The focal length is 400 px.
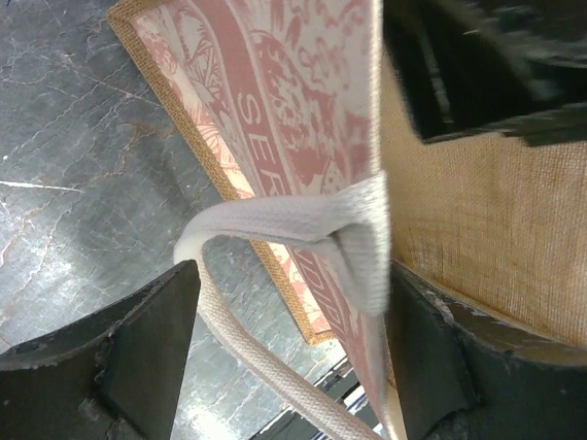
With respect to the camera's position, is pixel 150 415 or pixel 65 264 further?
pixel 65 264

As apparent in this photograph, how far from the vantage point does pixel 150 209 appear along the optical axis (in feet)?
1.017

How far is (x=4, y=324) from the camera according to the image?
0.921 ft

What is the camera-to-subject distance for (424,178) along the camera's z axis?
13.09 inches

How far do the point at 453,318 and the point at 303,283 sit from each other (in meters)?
0.296

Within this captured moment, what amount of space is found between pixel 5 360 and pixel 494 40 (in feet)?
0.408

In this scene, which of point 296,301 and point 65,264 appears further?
point 296,301

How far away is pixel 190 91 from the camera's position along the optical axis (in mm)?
289

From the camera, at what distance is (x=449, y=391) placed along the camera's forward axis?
0.277ft

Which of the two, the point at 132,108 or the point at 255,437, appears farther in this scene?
the point at 255,437

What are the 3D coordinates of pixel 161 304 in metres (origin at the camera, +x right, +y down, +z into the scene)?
(-0.035, 0.022, 0.106)

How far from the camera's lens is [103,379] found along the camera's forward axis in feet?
0.242

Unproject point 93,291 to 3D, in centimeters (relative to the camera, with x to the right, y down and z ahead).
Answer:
(-15.2, 5.4, 30.4)

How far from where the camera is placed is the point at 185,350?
5.09 inches

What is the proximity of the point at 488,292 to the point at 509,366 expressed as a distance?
29.9 cm

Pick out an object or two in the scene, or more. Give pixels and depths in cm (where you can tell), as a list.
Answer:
- printed wall (267,80)
- burlap (483,214): 29.8 cm
- white handle (267,225): 12.5 cm

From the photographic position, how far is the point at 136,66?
0.928 ft
